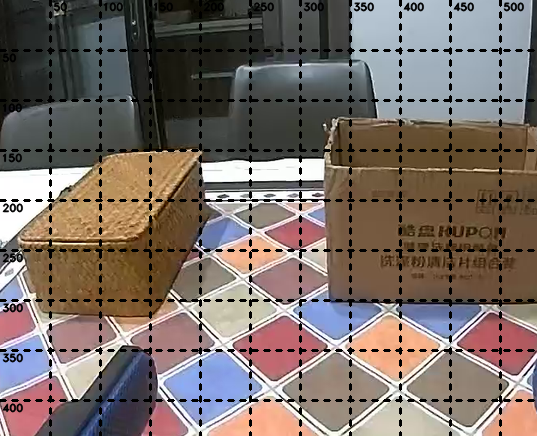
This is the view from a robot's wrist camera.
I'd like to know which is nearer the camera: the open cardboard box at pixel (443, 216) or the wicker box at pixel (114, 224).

the open cardboard box

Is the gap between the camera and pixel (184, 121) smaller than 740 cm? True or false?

true

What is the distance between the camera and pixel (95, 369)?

44 cm

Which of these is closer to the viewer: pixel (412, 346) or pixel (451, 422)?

pixel (451, 422)

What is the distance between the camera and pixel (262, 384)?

41 cm

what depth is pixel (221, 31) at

342 cm

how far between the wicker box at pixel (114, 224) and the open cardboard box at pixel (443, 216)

33 cm

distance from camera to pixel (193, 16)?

366 cm

